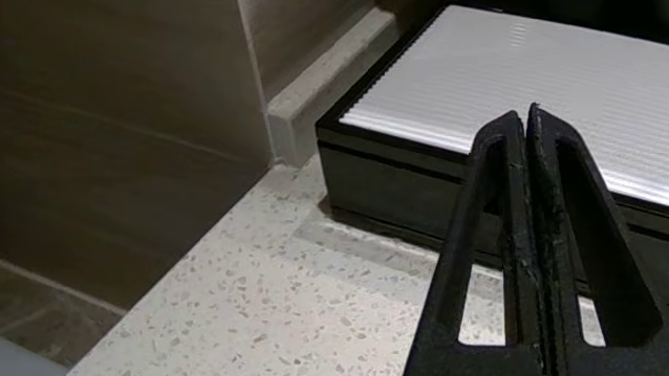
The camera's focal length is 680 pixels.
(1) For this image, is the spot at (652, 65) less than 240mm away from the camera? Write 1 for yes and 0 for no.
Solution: 0
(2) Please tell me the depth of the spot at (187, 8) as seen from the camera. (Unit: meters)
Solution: 0.398
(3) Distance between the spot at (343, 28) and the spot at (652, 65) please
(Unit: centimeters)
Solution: 21.0
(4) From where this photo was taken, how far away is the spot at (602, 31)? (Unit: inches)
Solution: 15.7
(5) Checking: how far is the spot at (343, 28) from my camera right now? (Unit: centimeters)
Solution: 47.5
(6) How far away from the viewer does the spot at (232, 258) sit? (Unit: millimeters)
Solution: 390
